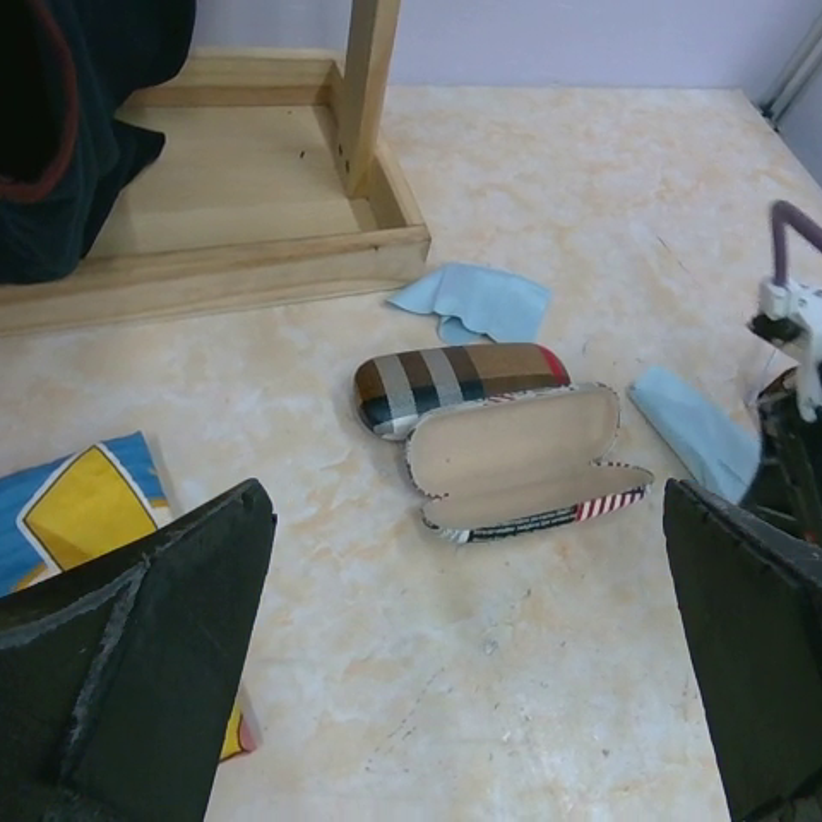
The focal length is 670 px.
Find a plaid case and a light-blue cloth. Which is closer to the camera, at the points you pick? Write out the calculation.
Plaid case: at (399, 386), depth ≈ 44.3 cm
Light-blue cloth: at (476, 300), depth ≈ 53.6 cm
Comparison: 44.3 < 53.6
Closer to the camera: plaid case
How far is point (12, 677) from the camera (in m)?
0.066
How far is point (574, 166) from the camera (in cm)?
67.7
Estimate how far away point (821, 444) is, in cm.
37.8
